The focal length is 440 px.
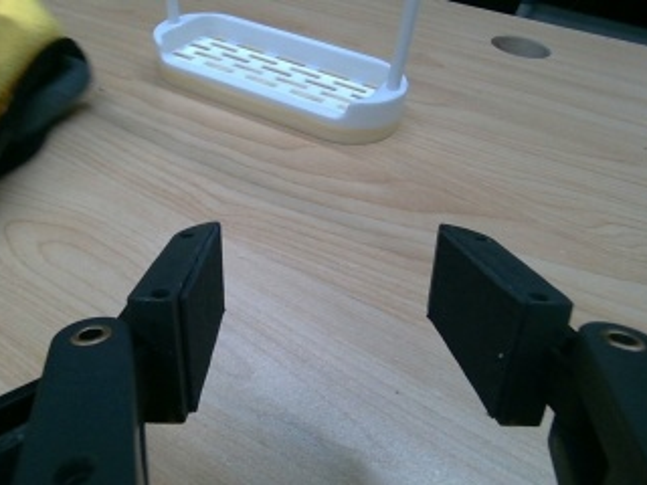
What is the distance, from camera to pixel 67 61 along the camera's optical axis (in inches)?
8.41

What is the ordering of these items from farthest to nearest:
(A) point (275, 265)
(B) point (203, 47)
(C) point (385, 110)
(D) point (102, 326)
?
(B) point (203, 47) → (C) point (385, 110) → (A) point (275, 265) → (D) point (102, 326)

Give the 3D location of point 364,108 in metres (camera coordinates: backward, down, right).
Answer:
(-0.234, -0.071, 0.021)

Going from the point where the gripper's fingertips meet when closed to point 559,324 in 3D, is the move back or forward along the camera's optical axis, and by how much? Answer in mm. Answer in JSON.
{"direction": "back", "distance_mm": 36}

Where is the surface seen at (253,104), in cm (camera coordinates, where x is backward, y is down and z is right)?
(-25.6, -8.2, -4.1)

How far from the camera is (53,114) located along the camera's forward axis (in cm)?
21.8

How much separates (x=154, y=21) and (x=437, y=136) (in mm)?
253

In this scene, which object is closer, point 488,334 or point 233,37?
point 488,334

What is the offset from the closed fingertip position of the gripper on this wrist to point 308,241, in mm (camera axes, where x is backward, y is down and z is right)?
(-78, -9, -8)

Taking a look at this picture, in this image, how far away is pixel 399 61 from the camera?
0.234m

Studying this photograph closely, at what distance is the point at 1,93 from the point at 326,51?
183 mm

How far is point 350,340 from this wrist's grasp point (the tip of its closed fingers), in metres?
0.054

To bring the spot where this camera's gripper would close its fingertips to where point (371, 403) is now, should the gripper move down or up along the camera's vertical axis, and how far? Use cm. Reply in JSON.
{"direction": "down", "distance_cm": 4.3}

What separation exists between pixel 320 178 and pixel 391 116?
0.194ft

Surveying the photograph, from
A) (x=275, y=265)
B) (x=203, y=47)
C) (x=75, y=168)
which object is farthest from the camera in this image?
(x=203, y=47)

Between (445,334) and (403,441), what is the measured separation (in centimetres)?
5.3

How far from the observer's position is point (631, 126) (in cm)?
30.0

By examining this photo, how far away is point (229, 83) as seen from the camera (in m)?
0.257

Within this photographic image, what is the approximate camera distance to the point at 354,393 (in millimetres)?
144

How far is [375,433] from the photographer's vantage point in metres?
0.136

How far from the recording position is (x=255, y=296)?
0.167 metres

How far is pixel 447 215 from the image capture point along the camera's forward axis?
0.214 m

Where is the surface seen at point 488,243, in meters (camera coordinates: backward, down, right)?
(-0.097, 0.000, 0.035)

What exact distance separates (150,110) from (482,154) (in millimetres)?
194

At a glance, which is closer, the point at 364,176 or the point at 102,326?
the point at 102,326

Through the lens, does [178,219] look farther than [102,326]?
Yes

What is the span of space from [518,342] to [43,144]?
0.238 meters
